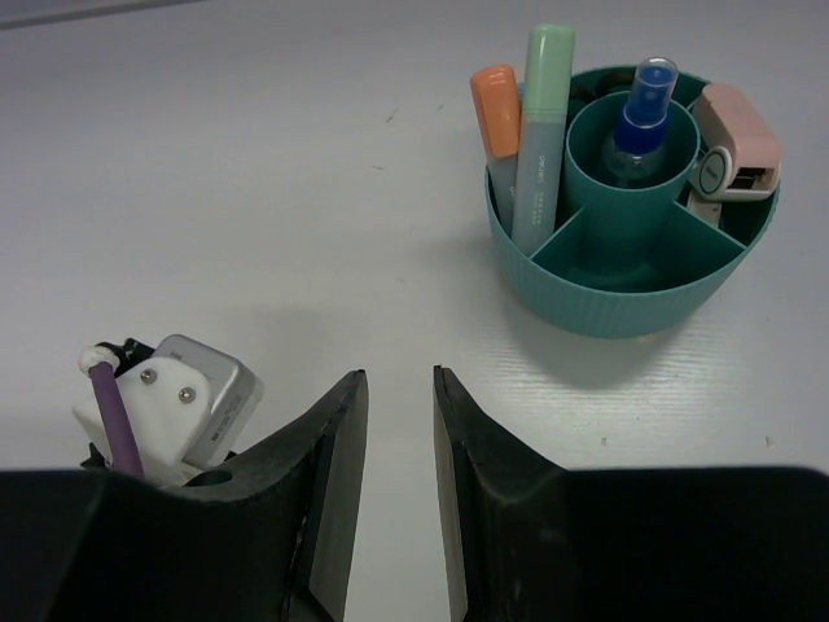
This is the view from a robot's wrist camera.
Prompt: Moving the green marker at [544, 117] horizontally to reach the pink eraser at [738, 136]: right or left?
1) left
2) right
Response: 2

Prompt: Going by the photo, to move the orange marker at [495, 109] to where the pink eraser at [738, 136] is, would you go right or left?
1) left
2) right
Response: 2

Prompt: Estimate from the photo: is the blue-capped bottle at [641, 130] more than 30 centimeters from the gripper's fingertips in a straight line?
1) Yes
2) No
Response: 2

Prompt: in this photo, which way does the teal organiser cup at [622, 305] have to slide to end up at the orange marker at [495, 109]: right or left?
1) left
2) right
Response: 1

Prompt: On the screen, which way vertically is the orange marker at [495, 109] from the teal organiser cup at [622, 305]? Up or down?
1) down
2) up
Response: 2

